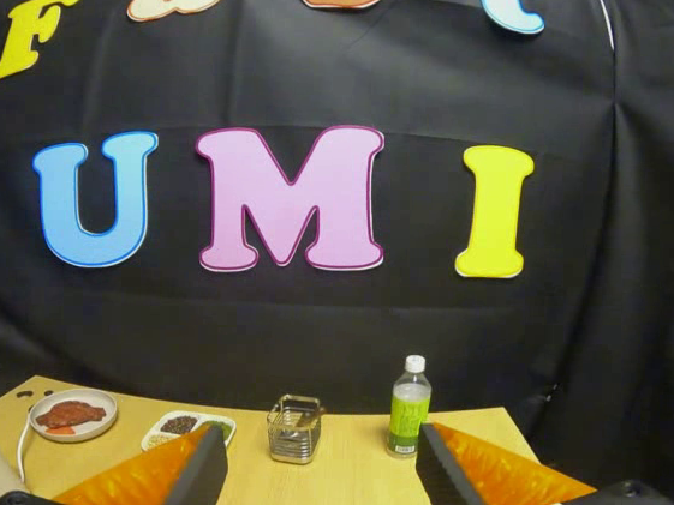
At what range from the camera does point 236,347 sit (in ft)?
2.572

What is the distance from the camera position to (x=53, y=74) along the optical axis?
0.676m

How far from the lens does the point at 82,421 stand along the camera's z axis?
0.605 meters

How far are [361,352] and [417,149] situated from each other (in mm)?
481

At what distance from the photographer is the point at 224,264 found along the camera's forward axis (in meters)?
0.752

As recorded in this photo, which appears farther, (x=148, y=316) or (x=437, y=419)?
(x=148, y=316)

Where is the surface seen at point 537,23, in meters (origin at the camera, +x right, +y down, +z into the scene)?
(0.473, -0.627, 0.683)

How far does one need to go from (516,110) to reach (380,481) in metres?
0.839

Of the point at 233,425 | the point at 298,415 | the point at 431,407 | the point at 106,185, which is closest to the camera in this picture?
the point at 298,415

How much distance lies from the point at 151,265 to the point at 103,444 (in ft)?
1.412

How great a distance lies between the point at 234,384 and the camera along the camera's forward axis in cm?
79.7

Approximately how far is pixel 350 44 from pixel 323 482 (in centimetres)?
90.5

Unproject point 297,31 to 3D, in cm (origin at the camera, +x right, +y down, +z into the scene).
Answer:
(-7.5, -51.6, 67.9)

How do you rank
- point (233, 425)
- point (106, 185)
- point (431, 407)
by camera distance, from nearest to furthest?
1. point (233, 425)
2. point (106, 185)
3. point (431, 407)

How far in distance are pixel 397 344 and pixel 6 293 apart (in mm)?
999

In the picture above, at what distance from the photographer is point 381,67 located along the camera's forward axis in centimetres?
69.7

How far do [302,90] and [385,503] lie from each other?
0.823m

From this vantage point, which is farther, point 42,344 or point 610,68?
point 42,344

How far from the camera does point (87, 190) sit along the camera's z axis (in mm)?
723

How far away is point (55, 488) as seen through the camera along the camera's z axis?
39.4 centimetres

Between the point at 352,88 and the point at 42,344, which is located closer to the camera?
the point at 352,88

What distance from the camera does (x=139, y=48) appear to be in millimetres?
676

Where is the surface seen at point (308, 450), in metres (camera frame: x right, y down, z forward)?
(-0.045, 0.366, 0.560)
